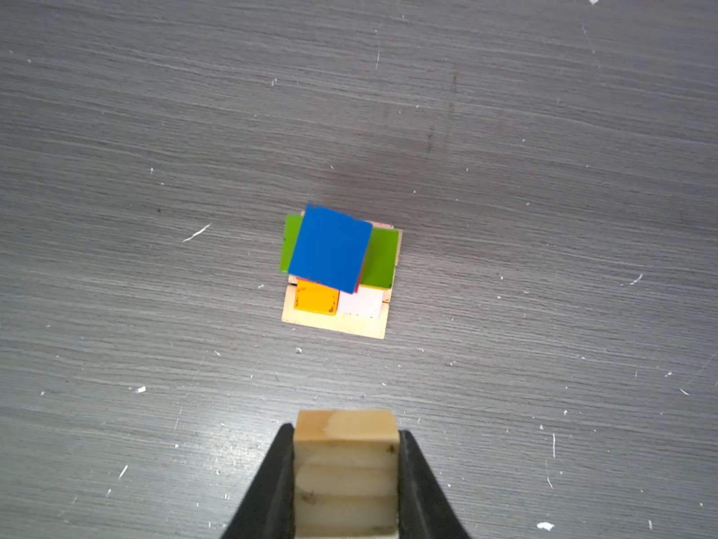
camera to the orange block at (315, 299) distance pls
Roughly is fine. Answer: It's about 20 cm away.
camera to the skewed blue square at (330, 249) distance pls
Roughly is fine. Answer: It's about 13 cm away.
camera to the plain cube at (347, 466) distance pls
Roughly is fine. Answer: It's about 8 cm away.
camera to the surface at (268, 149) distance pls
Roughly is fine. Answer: It's about 23 cm away.
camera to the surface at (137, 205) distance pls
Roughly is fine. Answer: It's about 23 cm away.
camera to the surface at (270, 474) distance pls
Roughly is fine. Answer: It's about 7 cm away.
